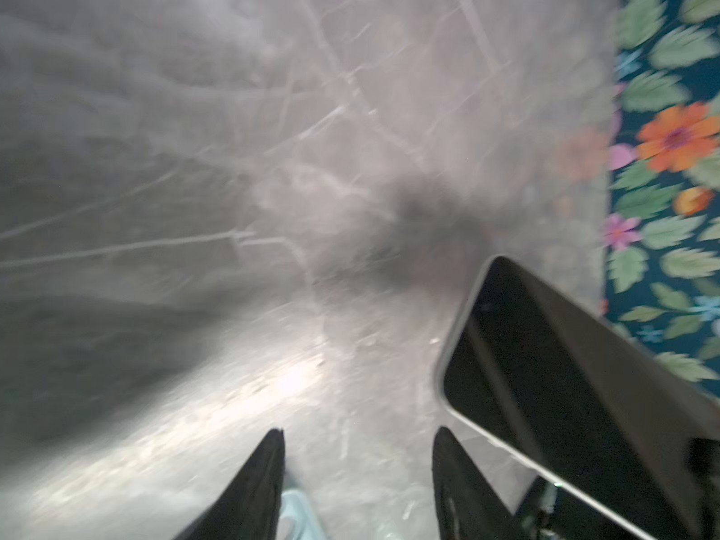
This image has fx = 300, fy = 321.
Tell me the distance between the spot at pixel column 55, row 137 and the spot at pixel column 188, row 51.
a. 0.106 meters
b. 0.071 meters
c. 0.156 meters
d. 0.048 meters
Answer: d
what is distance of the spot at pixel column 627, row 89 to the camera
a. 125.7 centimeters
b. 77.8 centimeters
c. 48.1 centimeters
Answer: c
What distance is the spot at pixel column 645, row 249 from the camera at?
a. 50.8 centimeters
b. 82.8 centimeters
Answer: a
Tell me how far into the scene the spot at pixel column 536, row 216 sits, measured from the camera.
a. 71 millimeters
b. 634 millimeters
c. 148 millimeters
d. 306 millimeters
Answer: d
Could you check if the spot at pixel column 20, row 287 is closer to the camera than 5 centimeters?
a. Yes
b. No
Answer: b
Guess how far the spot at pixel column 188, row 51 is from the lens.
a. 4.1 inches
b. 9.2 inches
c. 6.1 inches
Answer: a
